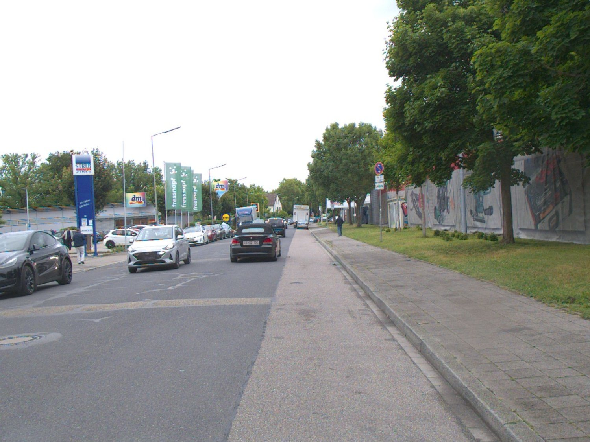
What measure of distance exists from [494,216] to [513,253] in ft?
40.7

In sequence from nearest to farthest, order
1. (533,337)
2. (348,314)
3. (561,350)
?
(561,350), (533,337), (348,314)

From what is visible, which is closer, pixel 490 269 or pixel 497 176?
pixel 490 269

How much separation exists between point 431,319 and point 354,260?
12320 mm

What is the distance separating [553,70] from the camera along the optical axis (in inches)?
534

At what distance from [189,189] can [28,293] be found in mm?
45399

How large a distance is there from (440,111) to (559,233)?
659 centimetres

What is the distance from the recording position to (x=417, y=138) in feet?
68.1

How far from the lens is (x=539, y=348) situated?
21.4 ft

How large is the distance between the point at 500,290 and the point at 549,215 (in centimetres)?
1282

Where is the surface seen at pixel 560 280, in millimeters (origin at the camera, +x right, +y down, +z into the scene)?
(4516, 976, 10805)

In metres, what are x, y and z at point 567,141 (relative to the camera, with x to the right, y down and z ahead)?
(4.90, -1.37, 11.41)

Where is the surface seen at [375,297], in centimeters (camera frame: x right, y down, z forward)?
(155, 142, 1227)

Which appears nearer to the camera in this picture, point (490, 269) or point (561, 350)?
point (561, 350)

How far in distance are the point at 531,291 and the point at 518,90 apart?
3503 mm

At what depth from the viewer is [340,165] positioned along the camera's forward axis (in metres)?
61.9

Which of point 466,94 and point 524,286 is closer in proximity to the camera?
point 524,286

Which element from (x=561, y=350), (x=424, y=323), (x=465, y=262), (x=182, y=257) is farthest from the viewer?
(x=182, y=257)

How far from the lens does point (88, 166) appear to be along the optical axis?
39.5 m

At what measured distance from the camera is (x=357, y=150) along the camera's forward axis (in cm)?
6149

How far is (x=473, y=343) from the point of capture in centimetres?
693

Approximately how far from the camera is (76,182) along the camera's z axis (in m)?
39.3

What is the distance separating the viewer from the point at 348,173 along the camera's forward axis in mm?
61825
